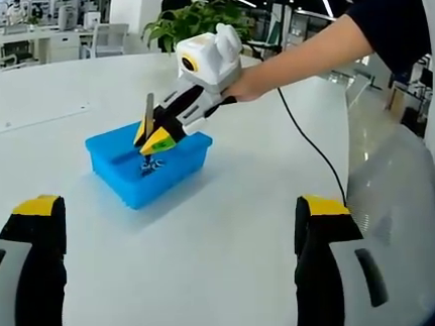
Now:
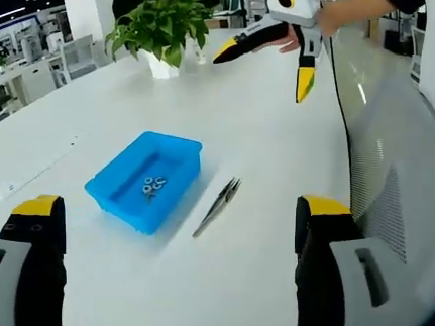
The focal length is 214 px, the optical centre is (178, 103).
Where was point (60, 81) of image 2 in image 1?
[84, 55]
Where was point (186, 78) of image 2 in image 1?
hidden
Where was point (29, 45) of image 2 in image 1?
[66, 15]
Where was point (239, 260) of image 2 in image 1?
[219, 261]
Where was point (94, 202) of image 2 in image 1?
[89, 160]
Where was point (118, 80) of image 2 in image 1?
[144, 70]
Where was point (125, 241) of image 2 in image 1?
[106, 208]
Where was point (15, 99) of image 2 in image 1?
[35, 60]
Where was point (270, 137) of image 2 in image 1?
[277, 159]
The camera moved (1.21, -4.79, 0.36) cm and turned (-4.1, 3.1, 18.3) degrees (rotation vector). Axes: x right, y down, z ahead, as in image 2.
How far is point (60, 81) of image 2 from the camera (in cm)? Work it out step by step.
Same point in image 1: (84, 55)
Lens distortion: too large to triangulate
Depth by eye ≈ 249.6 cm
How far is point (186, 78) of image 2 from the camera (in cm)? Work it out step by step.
Same point in image 1: hidden, so can't triangulate
Depth by eye ≈ 77.9 cm
